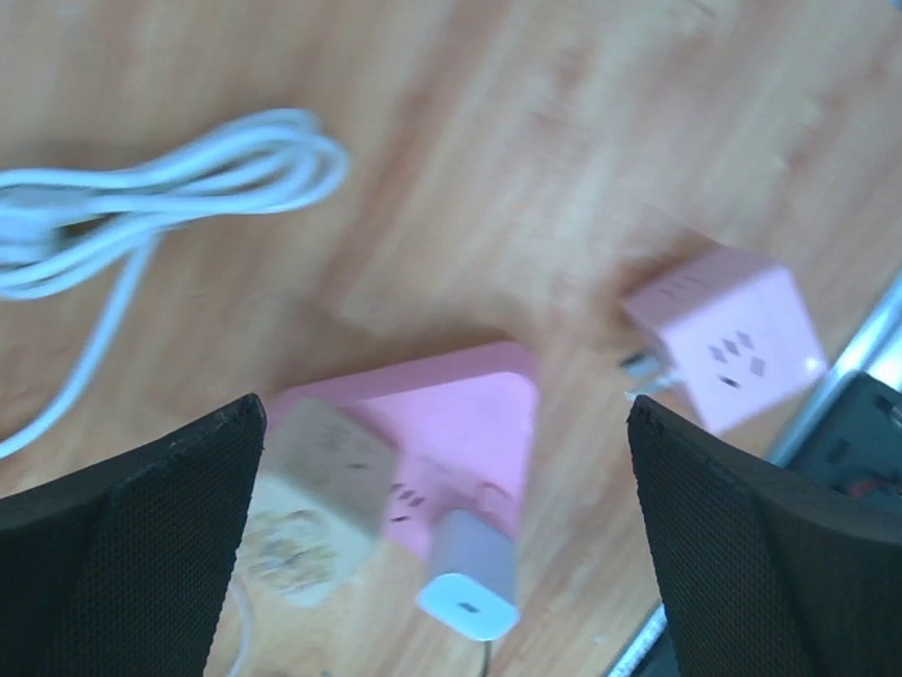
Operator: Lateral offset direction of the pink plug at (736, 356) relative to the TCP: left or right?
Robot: Hmm, right.
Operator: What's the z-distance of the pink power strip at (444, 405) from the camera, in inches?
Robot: It's roughly 10.7 inches from the lens.
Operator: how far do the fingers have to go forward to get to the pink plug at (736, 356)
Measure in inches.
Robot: Estimated 3.1 inches.
